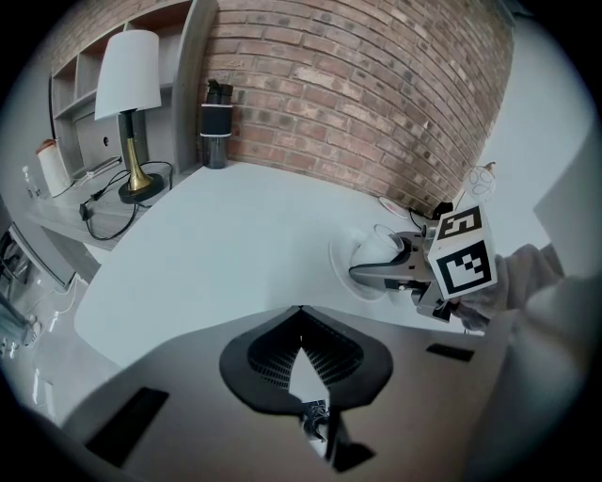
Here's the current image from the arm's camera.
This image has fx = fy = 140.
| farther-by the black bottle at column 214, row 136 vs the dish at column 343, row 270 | 85 millimetres |
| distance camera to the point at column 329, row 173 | 531 millimetres |
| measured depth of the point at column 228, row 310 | 140 millimetres |
